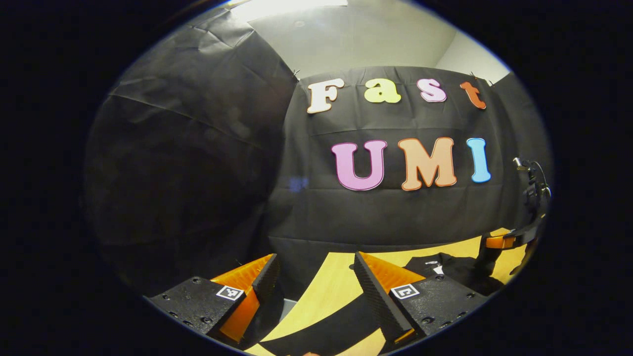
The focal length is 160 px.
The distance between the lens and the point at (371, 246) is 0.769 meters.
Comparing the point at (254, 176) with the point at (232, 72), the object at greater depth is the point at (254, 176).
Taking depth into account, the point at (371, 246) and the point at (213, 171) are 0.860 meters apart.
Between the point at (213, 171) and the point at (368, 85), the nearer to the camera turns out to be the point at (213, 171).
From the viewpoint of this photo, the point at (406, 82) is 0.700 meters away.
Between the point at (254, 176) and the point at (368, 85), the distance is 0.944 meters.
